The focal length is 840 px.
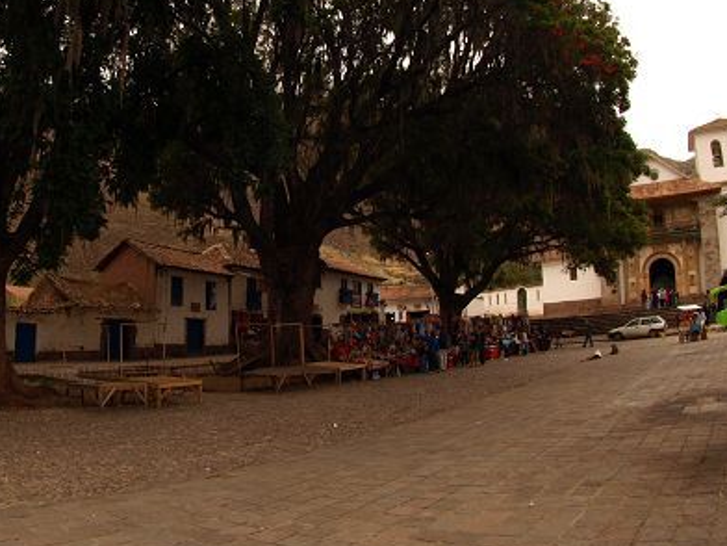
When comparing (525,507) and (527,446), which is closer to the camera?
(525,507)

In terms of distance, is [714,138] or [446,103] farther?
[714,138]

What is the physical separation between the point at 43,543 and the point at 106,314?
30148 mm

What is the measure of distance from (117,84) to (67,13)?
204 centimetres

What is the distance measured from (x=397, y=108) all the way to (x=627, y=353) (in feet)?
48.0

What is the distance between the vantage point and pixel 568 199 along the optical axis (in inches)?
1119

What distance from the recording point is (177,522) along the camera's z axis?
7.11 meters

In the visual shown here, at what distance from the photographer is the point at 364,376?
2574cm

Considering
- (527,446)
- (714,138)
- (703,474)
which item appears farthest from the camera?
(714,138)

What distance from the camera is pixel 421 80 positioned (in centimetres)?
2357

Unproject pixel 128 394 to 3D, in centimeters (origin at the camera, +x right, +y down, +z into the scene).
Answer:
(-510, 261, 1803)

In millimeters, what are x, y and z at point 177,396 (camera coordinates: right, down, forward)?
(-4327, 2822, 19329)

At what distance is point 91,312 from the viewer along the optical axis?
114ft

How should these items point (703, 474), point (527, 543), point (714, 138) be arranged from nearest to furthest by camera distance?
1. point (527, 543)
2. point (703, 474)
3. point (714, 138)

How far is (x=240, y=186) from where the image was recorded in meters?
19.0

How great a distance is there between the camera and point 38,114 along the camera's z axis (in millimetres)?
14710

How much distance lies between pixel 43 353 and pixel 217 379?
1399cm

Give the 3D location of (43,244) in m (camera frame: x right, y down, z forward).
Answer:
(-6.53, -0.59, 16.61)

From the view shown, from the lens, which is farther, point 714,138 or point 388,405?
point 714,138

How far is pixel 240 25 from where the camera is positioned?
775 inches

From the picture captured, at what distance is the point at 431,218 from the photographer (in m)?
28.9

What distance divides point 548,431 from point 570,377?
34.1 feet

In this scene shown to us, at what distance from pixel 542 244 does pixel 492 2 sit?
66.8ft
